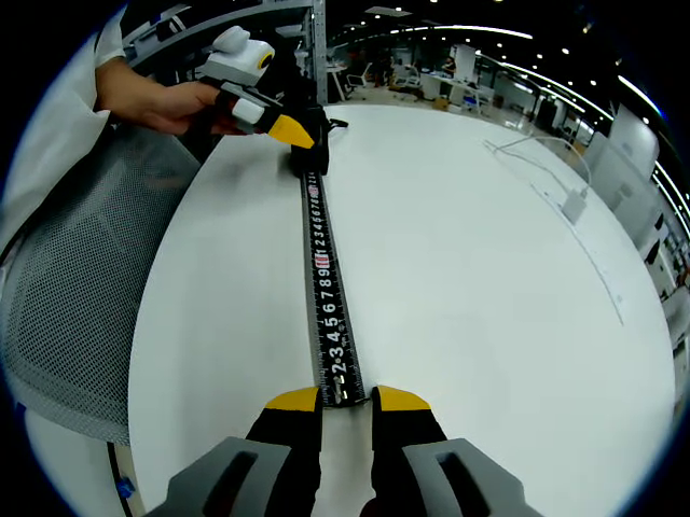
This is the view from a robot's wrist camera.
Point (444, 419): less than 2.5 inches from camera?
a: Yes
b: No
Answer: b
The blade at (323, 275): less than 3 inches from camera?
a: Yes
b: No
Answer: b
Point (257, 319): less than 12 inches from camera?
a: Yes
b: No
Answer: a
